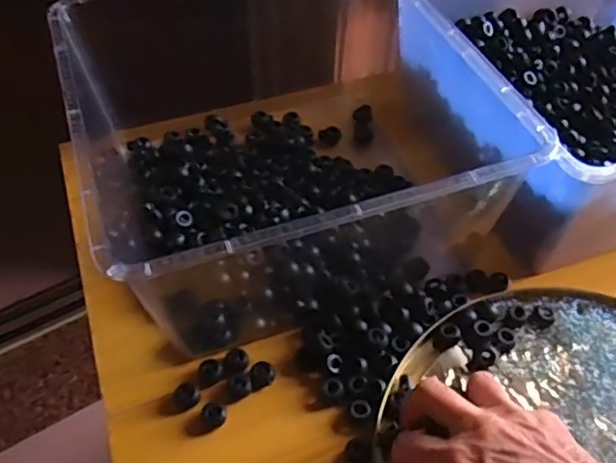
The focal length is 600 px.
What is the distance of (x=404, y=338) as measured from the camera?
0.444 m

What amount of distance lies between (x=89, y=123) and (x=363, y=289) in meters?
0.271

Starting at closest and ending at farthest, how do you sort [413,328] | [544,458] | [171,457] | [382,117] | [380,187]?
1. [544,458]
2. [171,457]
3. [413,328]
4. [380,187]
5. [382,117]

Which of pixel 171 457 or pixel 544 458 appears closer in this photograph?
pixel 544 458

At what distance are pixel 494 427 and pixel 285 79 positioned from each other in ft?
2.224

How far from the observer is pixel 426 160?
1.852ft

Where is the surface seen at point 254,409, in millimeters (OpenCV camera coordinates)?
(-38, 126, 424)

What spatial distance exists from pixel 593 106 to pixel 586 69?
42 mm

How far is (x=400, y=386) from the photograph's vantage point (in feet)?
1.413

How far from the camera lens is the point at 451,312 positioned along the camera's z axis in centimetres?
45.8

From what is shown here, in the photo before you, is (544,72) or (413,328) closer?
(413,328)

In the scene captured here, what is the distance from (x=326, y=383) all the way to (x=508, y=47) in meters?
0.386

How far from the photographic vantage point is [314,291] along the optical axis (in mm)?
457

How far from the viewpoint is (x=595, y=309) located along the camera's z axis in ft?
1.522

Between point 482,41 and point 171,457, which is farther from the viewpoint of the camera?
point 482,41

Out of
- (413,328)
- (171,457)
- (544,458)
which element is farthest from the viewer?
(413,328)

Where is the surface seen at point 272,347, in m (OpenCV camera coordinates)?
(-0.026, 0.088, 0.452)

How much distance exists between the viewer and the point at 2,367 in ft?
3.260

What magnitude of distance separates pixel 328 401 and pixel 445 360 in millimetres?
100

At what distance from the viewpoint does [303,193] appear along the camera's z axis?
1.745 feet

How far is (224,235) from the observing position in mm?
483

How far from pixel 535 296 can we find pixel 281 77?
1.815 ft

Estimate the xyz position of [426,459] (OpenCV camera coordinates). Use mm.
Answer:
(66, 127, 329)
